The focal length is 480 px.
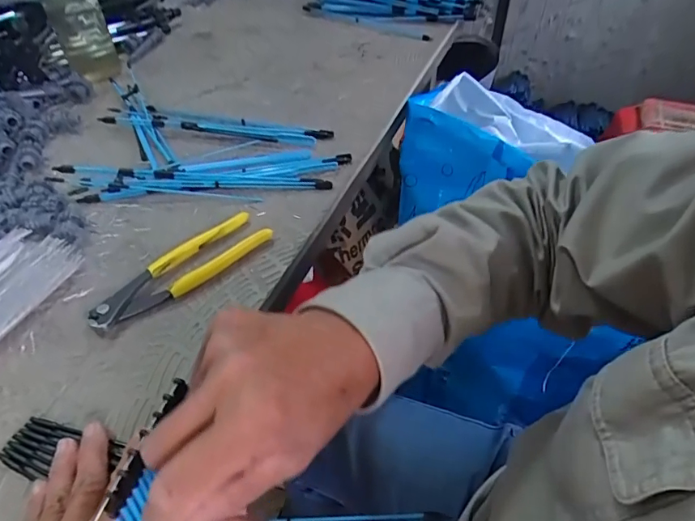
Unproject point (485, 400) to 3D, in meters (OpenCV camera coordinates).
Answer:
(0.231, 0.234, 0.796)

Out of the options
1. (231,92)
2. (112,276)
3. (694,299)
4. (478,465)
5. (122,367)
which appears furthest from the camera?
(231,92)

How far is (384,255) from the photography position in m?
0.292

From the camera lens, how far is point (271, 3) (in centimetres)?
82.5

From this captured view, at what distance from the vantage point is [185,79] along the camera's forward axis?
64.9 centimetres

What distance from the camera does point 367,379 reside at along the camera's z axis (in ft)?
0.738

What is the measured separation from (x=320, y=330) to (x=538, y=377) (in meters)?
0.595

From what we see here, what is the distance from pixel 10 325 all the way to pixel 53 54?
1.492 feet

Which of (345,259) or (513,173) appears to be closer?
(513,173)

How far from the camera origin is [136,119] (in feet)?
1.893

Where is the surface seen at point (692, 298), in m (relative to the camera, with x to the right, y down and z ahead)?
(0.166, 0.018, 0.229)

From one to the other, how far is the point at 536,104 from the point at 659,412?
5.104 feet

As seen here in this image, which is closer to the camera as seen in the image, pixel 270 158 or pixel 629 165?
pixel 629 165

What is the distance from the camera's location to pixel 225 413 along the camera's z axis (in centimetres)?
18.3

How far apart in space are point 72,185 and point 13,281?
5.09 inches

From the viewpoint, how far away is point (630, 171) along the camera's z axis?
269mm

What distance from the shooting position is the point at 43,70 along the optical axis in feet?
2.060

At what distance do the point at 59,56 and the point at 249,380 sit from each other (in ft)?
2.212

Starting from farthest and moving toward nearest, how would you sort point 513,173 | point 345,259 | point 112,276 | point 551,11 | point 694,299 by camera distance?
point 551,11
point 345,259
point 513,173
point 112,276
point 694,299

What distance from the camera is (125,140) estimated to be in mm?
568

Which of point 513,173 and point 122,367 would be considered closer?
point 122,367

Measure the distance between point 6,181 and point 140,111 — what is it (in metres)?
0.176

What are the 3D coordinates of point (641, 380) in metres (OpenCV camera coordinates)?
(0.130, 0.053, 0.210)
